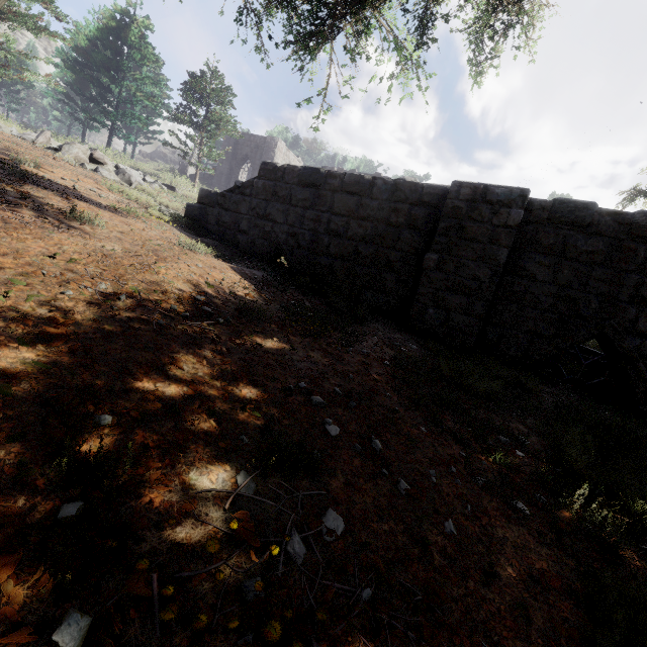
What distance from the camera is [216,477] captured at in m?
1.68

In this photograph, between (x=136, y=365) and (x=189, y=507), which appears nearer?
(x=189, y=507)

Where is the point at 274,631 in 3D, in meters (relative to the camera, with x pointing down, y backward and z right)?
(0.97, -1.02, -0.15)

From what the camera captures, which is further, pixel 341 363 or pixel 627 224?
pixel 627 224

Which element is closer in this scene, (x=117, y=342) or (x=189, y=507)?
(x=189, y=507)

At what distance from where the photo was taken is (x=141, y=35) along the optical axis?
23.9 m

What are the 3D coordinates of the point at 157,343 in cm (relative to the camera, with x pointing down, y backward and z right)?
(15, -252, -130)

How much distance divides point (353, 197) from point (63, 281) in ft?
19.0

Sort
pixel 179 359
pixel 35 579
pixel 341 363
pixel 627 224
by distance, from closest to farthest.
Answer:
pixel 35 579, pixel 179 359, pixel 341 363, pixel 627 224

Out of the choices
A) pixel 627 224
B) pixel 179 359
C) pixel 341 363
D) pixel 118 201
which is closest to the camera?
pixel 179 359

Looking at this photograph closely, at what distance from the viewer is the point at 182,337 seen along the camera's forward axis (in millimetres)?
2805

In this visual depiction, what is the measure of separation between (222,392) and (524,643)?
2.09 metres

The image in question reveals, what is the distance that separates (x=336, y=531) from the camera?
5.40 ft

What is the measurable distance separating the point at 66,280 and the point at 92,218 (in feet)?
7.92

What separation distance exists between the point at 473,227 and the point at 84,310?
233 inches

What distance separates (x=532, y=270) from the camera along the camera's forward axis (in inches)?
230

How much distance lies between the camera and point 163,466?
1.60 metres

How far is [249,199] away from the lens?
8320mm

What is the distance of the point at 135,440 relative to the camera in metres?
1.67

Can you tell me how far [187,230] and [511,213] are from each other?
7.17 meters

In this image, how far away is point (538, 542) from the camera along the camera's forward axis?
206 cm

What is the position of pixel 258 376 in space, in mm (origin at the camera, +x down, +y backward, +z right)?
(468, -2855, -576)

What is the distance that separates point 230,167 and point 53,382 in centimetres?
3442
